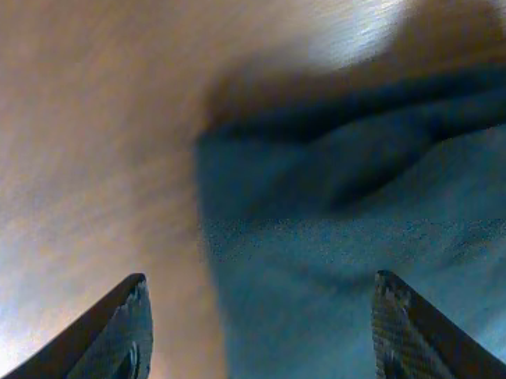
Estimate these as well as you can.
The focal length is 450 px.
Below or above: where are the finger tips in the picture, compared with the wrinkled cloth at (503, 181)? below
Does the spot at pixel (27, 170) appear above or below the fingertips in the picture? above
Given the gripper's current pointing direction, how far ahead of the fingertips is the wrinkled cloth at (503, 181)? 8.2 cm
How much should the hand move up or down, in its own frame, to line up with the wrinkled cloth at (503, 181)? 2.3 cm down
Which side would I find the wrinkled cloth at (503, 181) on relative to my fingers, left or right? right
